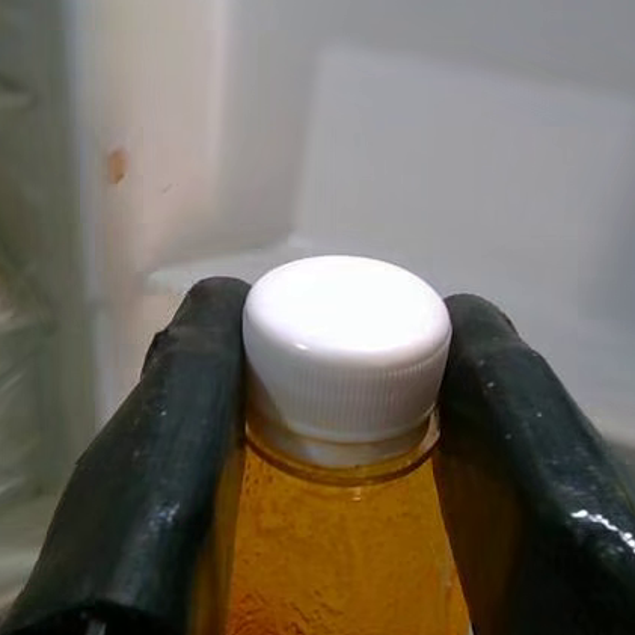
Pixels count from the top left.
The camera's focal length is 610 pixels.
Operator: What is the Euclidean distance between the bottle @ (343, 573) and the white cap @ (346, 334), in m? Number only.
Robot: 0.04
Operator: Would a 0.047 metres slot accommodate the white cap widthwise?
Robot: yes
